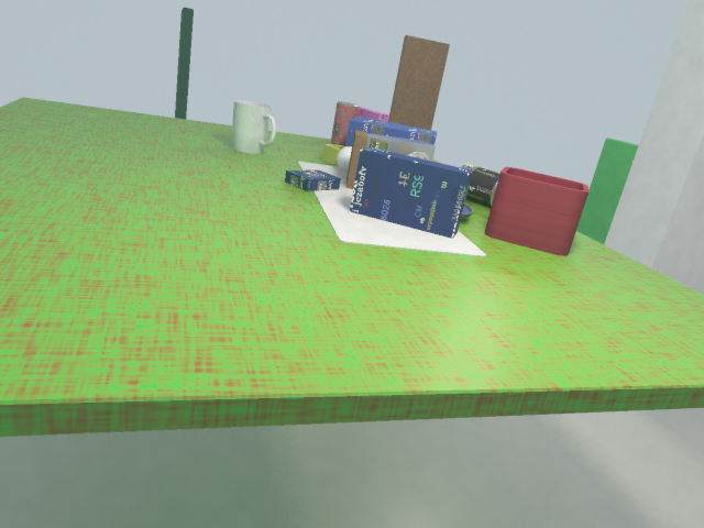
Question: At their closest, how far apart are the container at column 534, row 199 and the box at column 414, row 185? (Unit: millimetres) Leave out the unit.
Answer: 60

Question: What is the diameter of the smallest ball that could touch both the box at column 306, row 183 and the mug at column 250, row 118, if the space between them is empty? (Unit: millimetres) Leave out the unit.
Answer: 206

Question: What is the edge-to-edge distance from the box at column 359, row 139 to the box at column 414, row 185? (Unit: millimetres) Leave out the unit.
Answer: 138

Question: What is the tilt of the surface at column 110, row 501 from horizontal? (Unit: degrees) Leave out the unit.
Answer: 0

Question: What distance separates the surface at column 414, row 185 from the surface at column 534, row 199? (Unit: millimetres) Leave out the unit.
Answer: 198

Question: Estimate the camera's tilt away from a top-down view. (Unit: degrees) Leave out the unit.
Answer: 70

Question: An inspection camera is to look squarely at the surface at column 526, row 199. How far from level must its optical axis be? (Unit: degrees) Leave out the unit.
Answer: 0

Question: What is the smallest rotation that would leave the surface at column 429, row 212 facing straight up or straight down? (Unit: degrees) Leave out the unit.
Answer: 90

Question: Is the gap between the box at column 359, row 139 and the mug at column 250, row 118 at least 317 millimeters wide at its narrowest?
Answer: nope

